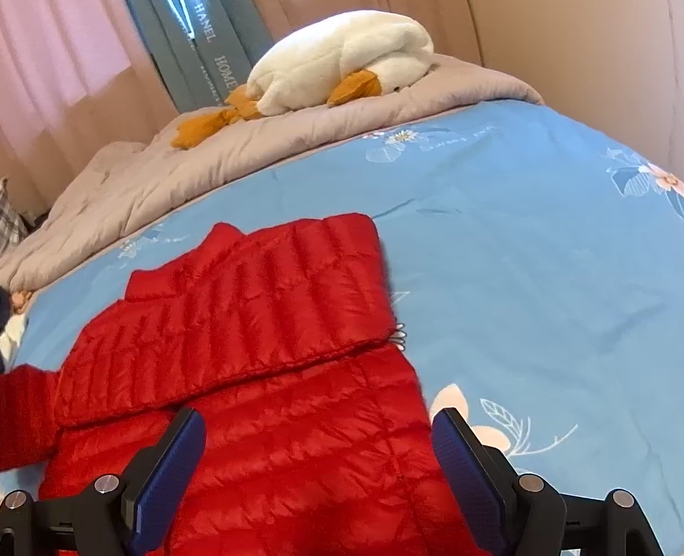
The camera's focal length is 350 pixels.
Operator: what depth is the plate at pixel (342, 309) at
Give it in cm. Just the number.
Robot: Not in view
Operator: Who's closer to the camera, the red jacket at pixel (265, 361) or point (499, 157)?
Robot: red jacket at pixel (265, 361)
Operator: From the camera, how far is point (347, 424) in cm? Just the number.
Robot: 22.0
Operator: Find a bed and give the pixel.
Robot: (552, 247)
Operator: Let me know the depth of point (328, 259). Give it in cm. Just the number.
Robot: 31.9
